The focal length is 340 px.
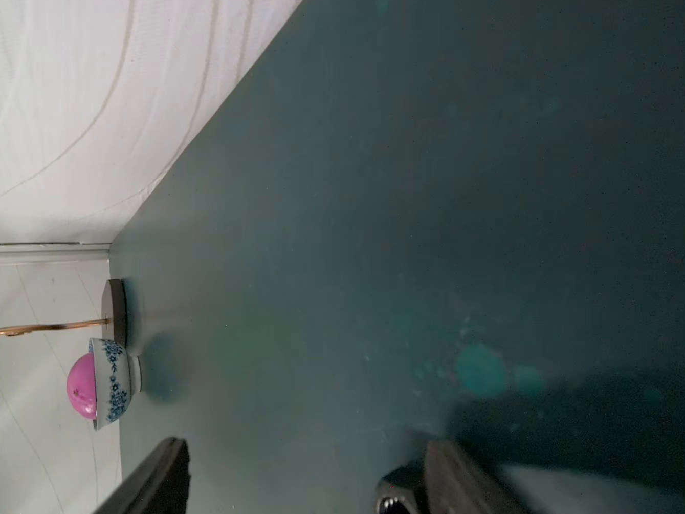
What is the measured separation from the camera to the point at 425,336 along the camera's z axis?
10.4 cm

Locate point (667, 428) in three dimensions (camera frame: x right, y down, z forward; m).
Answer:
(0.056, 0.029, 0.069)

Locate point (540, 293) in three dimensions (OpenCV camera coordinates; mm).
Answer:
(43, 8, 83)

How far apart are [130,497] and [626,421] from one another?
0.098m

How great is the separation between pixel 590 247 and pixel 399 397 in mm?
63

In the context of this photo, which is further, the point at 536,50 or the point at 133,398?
the point at 133,398

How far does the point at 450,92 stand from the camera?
100 millimetres

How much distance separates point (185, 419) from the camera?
26.8 centimetres

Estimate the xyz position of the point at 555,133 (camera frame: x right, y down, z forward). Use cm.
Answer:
(4.5, -2.5, 8.2)

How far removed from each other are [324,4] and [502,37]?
82mm

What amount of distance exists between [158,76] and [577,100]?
0.231 m

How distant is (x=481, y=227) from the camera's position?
0.093 metres

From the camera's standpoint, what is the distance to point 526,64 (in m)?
0.087

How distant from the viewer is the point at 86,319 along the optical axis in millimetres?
636

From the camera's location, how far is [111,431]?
64.3 centimetres

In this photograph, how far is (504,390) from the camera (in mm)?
89

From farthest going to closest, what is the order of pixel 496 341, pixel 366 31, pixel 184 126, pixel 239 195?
pixel 184 126 > pixel 239 195 > pixel 366 31 > pixel 496 341

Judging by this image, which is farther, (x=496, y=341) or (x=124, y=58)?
(x=124, y=58)

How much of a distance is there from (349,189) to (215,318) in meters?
0.140

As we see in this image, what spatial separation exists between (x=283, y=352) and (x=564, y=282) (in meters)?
0.115

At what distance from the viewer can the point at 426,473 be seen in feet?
0.323

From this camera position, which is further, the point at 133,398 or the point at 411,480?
the point at 133,398

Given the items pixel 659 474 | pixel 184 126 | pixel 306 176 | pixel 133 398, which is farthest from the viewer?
pixel 133 398
